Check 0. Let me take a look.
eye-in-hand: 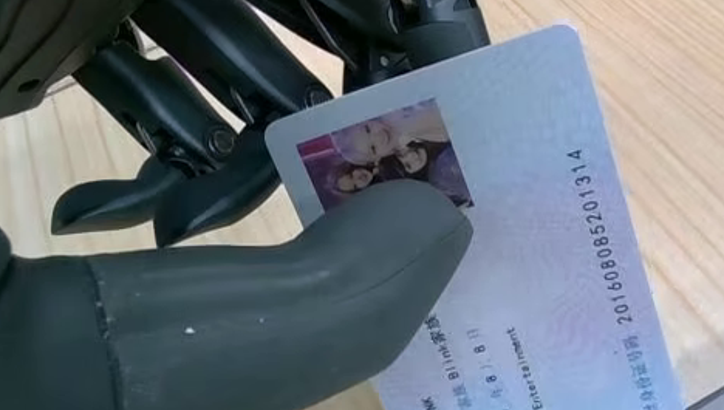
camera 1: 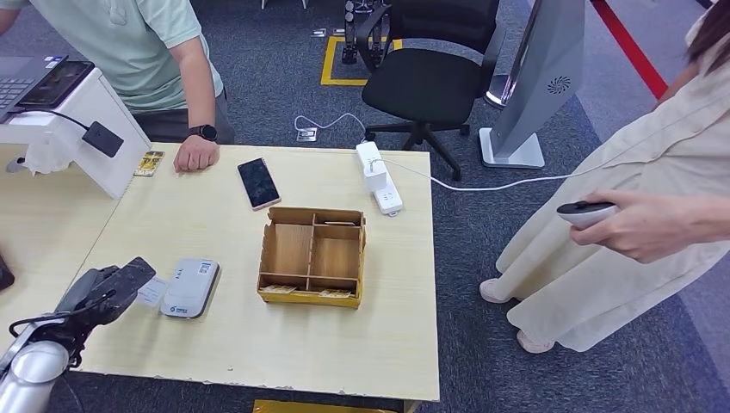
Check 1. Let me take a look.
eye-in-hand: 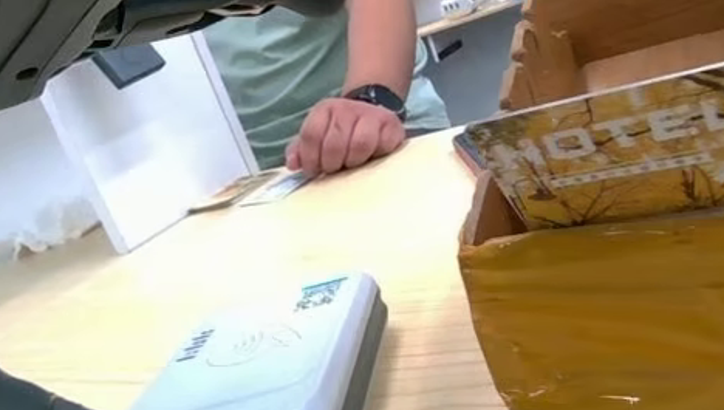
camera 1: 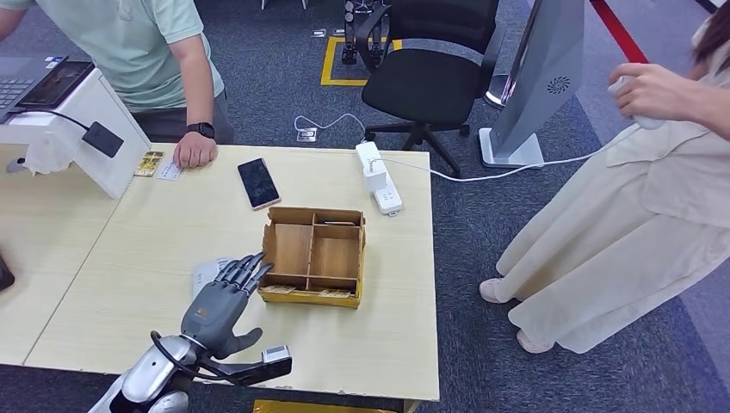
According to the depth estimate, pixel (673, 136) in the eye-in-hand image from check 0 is 18.2 cm from the camera.
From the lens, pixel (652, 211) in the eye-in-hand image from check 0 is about 17.0 cm away.
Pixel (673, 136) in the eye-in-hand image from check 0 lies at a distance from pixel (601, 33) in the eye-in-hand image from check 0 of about 5.1 cm.
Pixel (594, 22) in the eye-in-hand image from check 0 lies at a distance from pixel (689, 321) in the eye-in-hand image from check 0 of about 11.2 cm.
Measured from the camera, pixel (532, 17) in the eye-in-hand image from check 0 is 22.8 cm away.
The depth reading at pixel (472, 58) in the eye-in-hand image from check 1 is 309.0 cm.
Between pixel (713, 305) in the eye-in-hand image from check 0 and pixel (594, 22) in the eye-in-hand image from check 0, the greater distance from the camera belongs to pixel (594, 22) in the eye-in-hand image from check 0.
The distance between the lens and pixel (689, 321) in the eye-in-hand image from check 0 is 15.0 cm.
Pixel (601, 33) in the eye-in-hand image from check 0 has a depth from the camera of 21.5 cm.
